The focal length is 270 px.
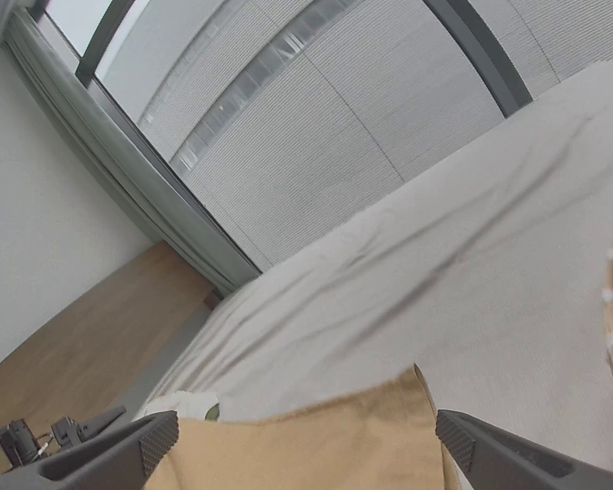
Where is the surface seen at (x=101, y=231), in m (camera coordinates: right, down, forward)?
(-1.030, -0.089, 1.203)

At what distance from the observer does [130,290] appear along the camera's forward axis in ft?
3.582

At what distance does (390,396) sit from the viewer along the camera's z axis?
24.6 cm

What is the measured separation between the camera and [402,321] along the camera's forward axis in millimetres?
338

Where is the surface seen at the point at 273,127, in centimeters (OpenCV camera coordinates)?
(-13.9, -49.8, 112.9)

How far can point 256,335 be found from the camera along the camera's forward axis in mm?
651

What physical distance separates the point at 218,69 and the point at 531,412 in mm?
1401

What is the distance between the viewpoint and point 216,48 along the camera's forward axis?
1.040 m

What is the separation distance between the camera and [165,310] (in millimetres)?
1162

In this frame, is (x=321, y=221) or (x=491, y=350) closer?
(x=491, y=350)

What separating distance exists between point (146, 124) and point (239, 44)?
65.9 cm

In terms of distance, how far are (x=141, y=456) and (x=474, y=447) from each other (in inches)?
3.87

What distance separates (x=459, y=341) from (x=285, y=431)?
0.233m

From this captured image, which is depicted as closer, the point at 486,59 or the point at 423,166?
the point at 486,59

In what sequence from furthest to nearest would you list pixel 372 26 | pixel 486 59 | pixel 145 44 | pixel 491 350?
pixel 145 44, pixel 372 26, pixel 486 59, pixel 491 350

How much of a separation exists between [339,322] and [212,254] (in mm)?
1025

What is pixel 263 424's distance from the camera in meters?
0.336

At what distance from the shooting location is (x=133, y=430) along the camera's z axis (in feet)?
0.202

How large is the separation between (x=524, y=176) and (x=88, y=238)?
63.27 inches

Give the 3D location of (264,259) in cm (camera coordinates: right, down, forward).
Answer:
(-21.6, 7.1, 140.0)

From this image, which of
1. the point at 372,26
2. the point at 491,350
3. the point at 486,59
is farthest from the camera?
the point at 372,26

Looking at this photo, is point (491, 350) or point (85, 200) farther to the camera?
point (85, 200)

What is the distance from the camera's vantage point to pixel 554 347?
165 mm
